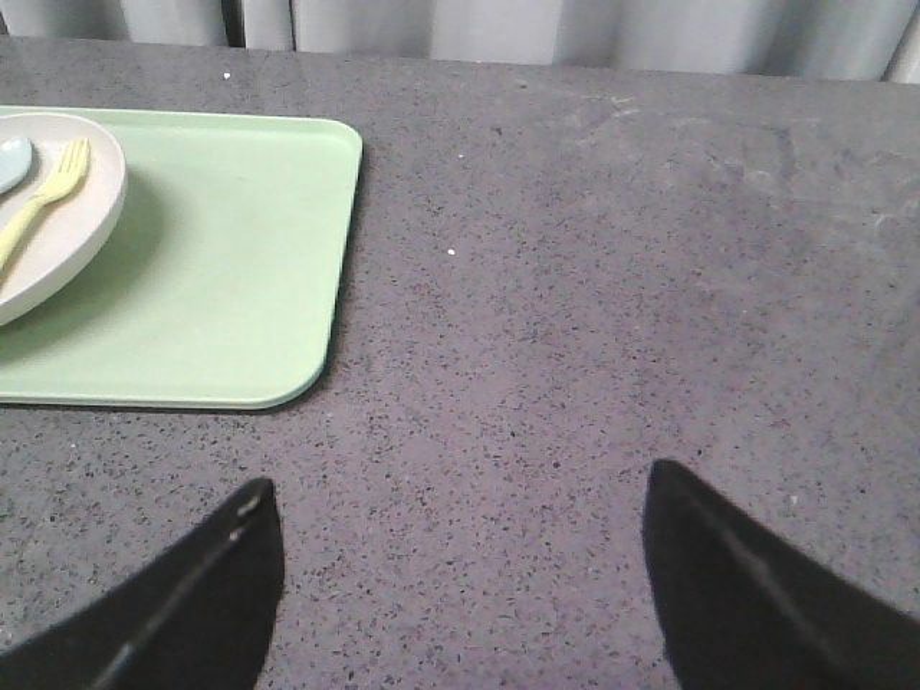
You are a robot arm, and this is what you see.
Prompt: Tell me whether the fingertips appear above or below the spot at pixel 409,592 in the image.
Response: The fingertips appear above the spot at pixel 409,592 in the image.

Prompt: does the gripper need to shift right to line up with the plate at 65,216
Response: No.

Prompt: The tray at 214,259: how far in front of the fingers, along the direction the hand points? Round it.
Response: 13 in more.

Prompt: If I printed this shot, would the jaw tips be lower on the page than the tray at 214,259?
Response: Yes.

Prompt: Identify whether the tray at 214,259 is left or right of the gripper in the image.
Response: Left, I think.

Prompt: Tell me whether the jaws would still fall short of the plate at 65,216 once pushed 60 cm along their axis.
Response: No.

